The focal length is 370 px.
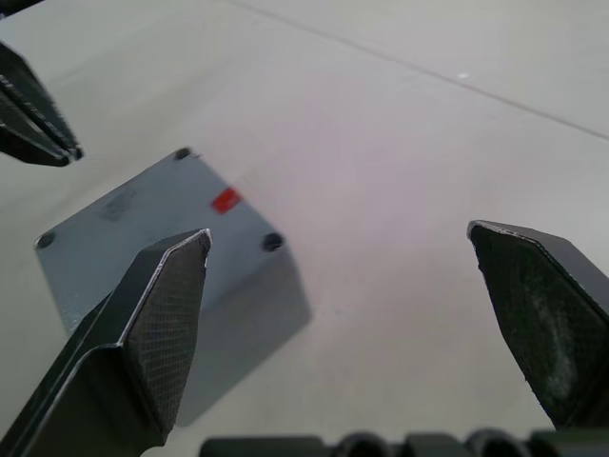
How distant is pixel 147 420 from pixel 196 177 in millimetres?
101

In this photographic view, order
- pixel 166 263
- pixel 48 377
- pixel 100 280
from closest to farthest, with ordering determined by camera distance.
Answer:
pixel 48 377, pixel 166 263, pixel 100 280

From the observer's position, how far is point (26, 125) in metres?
0.11

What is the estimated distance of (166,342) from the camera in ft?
0.23

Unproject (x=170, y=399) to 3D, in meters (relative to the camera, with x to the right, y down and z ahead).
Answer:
(-0.026, 0.033, 0.071)

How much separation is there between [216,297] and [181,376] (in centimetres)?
3.6

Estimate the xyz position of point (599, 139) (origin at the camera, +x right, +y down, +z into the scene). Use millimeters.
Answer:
(164, -48, 203)

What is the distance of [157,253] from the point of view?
7.7cm

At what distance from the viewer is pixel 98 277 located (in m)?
0.12

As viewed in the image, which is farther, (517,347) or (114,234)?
(114,234)

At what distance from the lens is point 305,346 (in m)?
0.15

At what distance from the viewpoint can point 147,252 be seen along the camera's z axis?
78mm

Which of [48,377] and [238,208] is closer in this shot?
[48,377]

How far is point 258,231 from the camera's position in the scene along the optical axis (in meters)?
0.12

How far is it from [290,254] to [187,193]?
0.161 ft

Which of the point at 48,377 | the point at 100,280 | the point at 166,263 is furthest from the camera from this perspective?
the point at 100,280

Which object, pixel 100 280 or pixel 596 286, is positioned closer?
pixel 596 286

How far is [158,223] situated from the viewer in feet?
0.45

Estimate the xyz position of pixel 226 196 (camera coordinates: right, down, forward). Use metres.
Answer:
(-0.029, -0.011, 0.139)

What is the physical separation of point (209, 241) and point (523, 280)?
0.251ft

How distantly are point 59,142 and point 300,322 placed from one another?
0.11m

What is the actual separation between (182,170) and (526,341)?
0.13m

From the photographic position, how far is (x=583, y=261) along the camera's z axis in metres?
0.07
